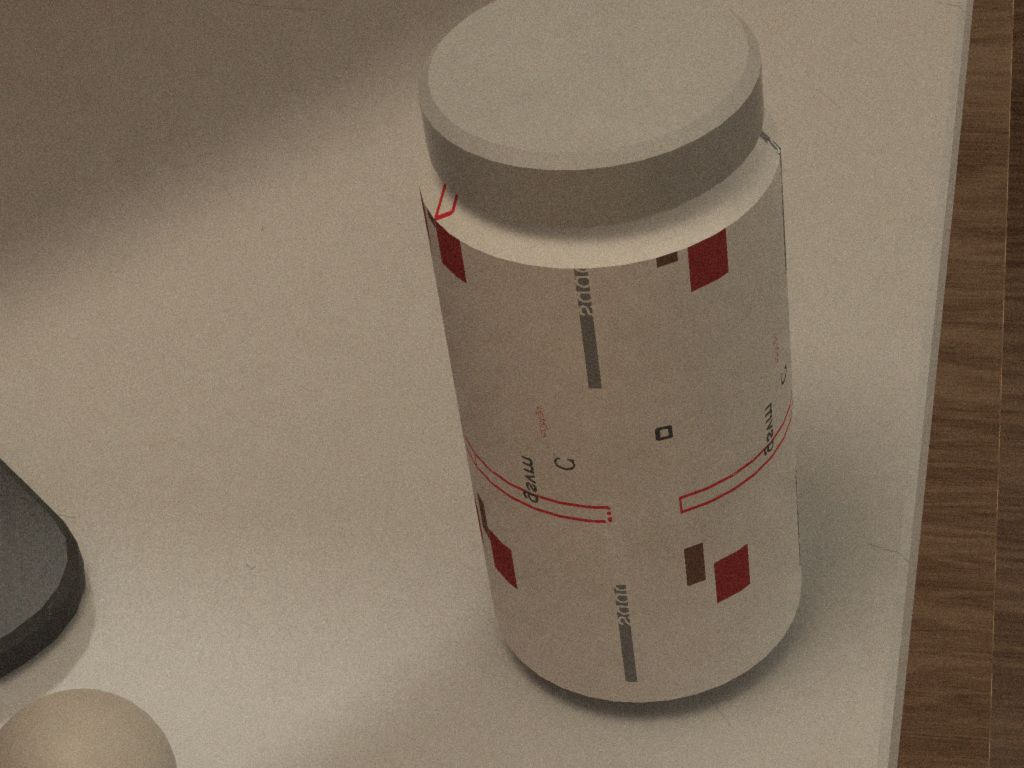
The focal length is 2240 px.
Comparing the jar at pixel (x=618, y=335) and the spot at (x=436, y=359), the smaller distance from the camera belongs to the jar at pixel (x=618, y=335).
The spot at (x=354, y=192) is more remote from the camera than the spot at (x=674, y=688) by one hundred fifty-five millimetres.
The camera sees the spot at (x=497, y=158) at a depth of three hundred sixty-two millimetres.
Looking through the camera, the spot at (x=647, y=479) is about three hundred ninety-eight millimetres away.
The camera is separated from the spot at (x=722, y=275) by three hundred seventy-seven millimetres.
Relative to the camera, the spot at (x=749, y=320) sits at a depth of three hundred eighty-eight millimetres.
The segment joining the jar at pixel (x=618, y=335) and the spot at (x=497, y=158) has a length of thirty-eight millimetres.
